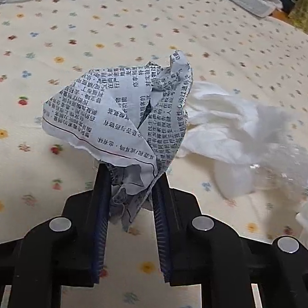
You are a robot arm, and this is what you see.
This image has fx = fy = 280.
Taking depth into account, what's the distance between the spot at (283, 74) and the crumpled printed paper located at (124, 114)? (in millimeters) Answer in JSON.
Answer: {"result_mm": 316}
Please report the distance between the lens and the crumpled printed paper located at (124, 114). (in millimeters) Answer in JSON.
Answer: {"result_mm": 104}
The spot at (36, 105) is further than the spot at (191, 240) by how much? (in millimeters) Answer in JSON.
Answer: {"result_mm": 103}
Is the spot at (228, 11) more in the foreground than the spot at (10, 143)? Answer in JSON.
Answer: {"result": false}
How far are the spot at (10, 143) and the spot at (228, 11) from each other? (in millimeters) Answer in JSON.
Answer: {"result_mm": 401}
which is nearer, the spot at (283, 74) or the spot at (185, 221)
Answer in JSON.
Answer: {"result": "spot at (185, 221)"}
